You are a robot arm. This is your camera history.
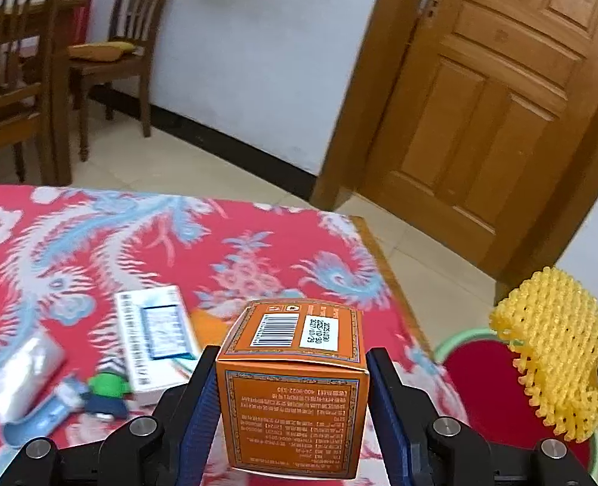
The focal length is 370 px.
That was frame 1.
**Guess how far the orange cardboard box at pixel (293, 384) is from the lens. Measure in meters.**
0.10 m

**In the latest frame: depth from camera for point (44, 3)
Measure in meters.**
0.65 m

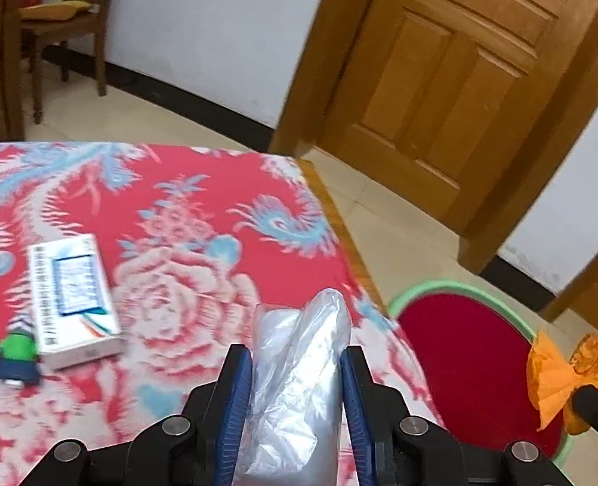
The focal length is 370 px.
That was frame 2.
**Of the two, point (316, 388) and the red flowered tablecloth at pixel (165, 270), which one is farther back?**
the red flowered tablecloth at pixel (165, 270)

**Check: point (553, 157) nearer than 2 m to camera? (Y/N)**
Y

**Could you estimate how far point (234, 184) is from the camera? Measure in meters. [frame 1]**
1.55 m

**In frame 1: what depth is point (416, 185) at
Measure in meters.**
1.55 m

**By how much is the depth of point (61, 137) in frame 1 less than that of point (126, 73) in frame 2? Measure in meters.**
0.41 m

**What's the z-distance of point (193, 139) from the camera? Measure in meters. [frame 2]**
1.45 m

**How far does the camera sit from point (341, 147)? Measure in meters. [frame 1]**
1.38 m

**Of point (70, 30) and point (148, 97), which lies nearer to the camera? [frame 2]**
point (70, 30)

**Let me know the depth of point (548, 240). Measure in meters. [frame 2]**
1.17 m

